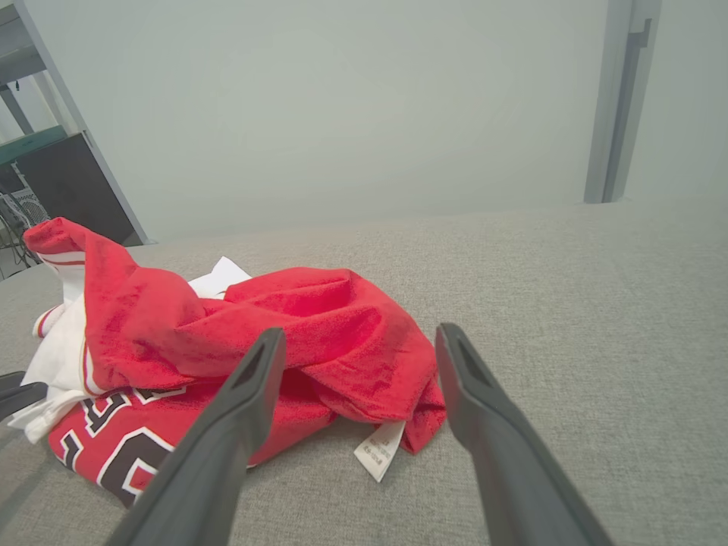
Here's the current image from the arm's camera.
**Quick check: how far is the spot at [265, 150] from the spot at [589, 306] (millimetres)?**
It's about 650 mm.

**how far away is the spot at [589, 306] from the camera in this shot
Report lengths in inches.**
About 9.6 in.

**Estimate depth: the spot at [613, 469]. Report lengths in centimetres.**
I'd estimate 15.4 cm.

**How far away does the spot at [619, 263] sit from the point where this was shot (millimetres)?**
About 281 mm from the camera.

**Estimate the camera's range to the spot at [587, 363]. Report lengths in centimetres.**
Approximately 20.4 cm.

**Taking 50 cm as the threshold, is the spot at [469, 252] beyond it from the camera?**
no

